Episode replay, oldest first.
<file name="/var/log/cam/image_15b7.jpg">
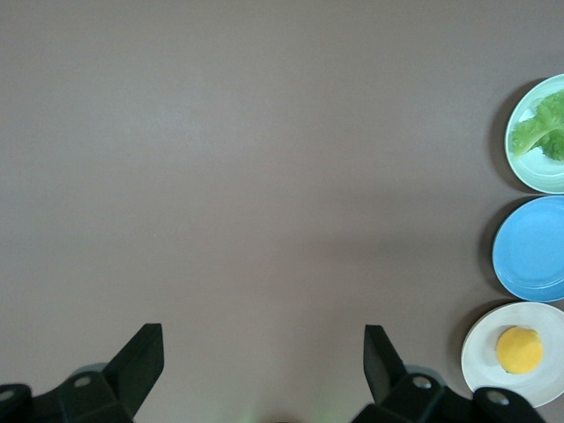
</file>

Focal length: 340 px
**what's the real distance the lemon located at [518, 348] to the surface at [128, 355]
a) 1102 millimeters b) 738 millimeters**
b

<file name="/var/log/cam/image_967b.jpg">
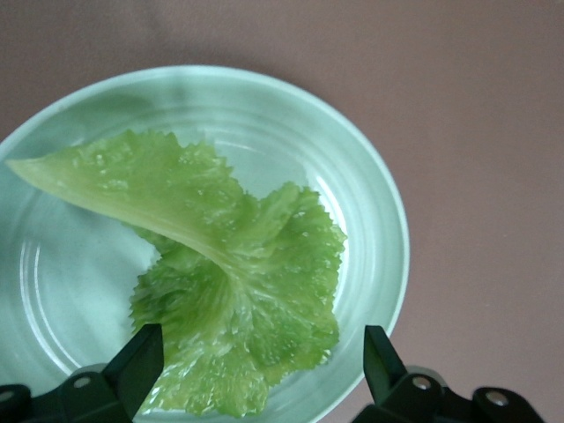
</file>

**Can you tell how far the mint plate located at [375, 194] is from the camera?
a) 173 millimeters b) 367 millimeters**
a

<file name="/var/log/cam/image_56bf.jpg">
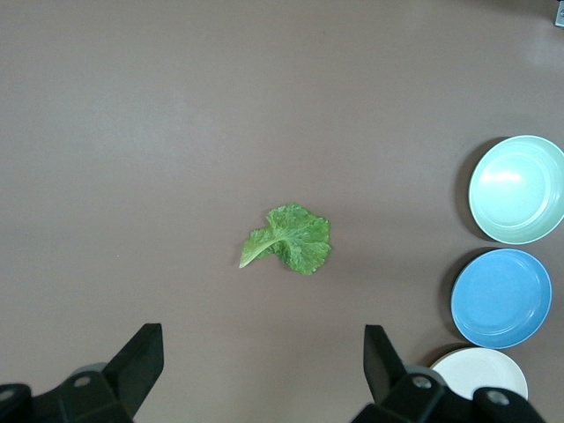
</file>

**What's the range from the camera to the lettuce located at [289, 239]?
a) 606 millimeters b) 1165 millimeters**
a

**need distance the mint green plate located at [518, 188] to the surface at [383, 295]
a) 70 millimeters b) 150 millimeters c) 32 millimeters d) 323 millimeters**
d

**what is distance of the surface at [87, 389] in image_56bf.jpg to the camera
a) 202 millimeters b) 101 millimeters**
b

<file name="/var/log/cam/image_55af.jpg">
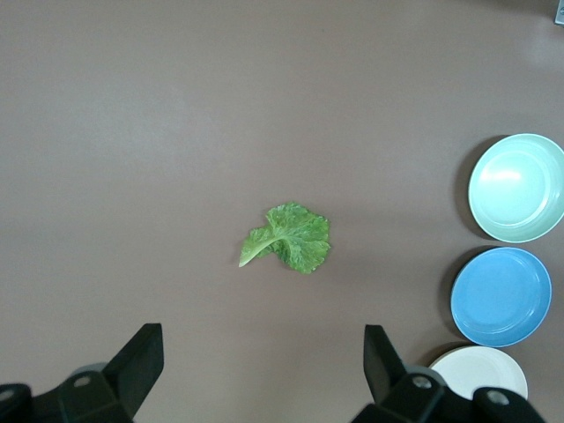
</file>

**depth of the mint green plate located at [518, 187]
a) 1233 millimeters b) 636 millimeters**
b

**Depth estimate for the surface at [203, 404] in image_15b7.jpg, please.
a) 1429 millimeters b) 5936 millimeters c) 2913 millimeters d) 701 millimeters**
d

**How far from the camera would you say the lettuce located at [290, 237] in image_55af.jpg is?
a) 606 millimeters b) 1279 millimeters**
a

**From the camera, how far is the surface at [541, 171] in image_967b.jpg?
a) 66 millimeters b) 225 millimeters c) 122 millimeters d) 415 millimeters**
b

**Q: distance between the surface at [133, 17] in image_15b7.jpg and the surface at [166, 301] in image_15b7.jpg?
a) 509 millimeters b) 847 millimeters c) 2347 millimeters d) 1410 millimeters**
a

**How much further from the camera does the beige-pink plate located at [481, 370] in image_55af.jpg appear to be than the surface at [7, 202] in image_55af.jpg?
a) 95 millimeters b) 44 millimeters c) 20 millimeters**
a

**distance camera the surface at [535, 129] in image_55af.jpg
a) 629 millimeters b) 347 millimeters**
a

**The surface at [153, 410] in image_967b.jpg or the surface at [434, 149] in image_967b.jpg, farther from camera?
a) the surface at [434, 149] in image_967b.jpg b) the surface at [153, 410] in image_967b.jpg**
a

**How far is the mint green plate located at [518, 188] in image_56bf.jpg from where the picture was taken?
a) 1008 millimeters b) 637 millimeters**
b

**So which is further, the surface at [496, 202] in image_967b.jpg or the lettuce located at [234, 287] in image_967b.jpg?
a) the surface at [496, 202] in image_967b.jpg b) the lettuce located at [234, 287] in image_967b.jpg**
a

